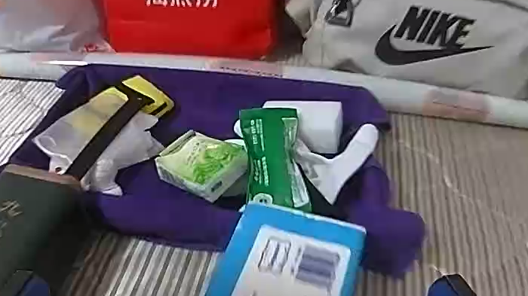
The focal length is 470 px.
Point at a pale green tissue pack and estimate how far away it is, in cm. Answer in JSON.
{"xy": [203, 163], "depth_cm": 39.8}
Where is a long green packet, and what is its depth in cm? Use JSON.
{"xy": [274, 161], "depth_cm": 39.7}
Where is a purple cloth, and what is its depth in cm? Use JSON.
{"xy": [184, 220], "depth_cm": 35.9}
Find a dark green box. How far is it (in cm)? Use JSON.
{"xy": [10, 236], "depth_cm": 30.1}
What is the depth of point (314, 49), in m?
0.56
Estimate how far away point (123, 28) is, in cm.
60.5
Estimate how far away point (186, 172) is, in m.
0.39
